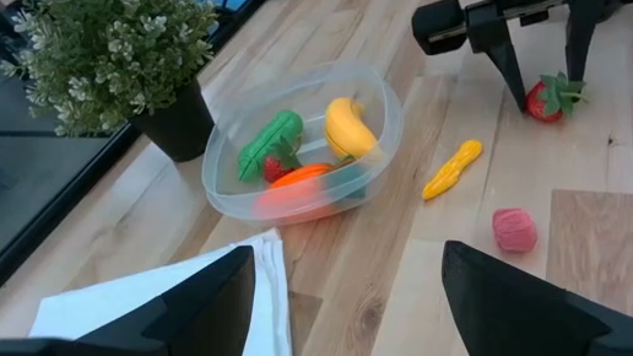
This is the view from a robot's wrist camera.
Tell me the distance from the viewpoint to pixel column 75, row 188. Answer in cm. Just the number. 48.4
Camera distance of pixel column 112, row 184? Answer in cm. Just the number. 48.9
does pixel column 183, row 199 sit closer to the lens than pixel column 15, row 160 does yep
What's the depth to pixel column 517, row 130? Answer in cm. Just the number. 33.0
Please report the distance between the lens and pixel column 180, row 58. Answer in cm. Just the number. 37.0
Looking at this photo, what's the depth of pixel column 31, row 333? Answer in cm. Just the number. 34.9
